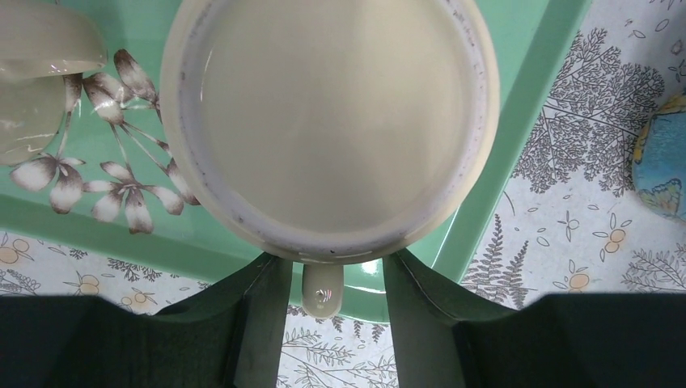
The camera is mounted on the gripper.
range pixel (58, 238) to pixel (44, 206) (millimeters): 22
viewer distance to pixel (524, 80) (millimeters): 178
estimated depth of pixel (475, 103) (millimeters): 102
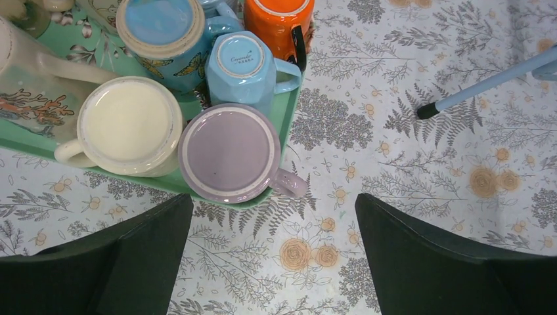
range pixel (99, 29) to pixel (284, 82) (millimeters): 261
viewer distance to pixel (185, 34) (millimeters): 267
estimated depth of pixel (504, 146) (millimeters): 416
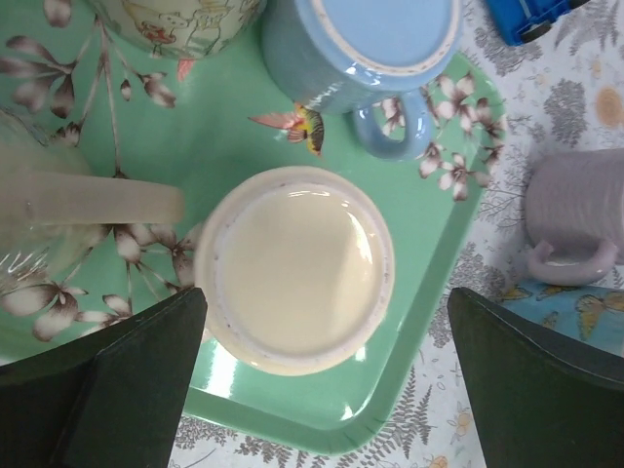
range pixel (541, 398) to pixel (565, 192) (millimeters): 297
viewer distance to pixel (387, 39) (millimeters): 210
estimated depth of pixel (565, 192) (millimeters): 325
